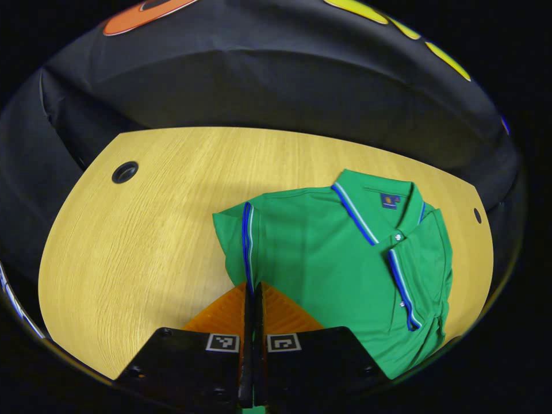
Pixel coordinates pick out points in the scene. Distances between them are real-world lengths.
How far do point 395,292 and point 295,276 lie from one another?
4.97 inches

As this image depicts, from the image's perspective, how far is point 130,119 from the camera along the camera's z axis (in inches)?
10.04

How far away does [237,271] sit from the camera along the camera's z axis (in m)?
0.163

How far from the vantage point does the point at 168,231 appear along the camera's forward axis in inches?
7.14

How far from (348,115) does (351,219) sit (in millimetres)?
204

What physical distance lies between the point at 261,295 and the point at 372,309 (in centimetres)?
13.1

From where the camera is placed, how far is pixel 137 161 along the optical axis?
23.9 centimetres

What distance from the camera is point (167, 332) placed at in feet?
0.180

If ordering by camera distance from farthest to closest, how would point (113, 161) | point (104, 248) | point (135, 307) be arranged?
point (113, 161), point (104, 248), point (135, 307)

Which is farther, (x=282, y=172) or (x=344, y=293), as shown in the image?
(x=282, y=172)

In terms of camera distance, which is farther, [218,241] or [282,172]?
[282,172]

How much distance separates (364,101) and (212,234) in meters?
0.323

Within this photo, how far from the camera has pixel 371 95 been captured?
8.64 inches

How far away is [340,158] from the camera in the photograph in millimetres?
283

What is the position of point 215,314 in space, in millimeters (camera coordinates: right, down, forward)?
(-34, 73, 87)

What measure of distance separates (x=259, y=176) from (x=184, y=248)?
0.140m

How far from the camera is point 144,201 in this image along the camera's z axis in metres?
0.198

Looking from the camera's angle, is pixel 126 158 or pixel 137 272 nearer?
pixel 137 272

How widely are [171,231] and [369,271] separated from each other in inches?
9.00

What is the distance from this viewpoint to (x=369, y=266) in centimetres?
17.9

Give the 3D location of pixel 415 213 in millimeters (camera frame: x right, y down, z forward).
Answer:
(211, 10, 218)

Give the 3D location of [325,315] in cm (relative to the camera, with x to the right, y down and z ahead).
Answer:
(5.2, 11.9, 14.6)

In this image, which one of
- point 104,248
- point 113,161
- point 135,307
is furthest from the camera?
point 113,161
